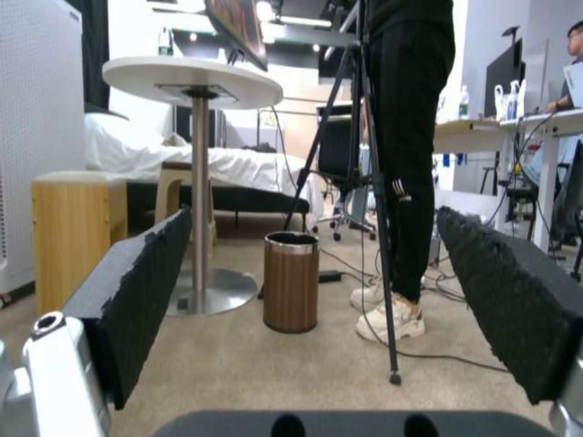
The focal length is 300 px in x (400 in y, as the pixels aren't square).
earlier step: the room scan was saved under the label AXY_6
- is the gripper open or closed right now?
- it's open
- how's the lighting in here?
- bright indoor lighting
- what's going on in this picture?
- a low view between two dark gripper fingers shows a room with a round white table, a bin, a tripod, a bed and a person in black pants standing nearby.
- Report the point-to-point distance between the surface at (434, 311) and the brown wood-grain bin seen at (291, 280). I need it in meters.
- Roughly 0.74 meters
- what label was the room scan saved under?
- the room scan was saved under AXY_6.
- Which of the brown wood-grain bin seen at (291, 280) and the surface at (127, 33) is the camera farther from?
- The surface at (127, 33)
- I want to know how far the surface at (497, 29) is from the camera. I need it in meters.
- Roughly 4.25 meters
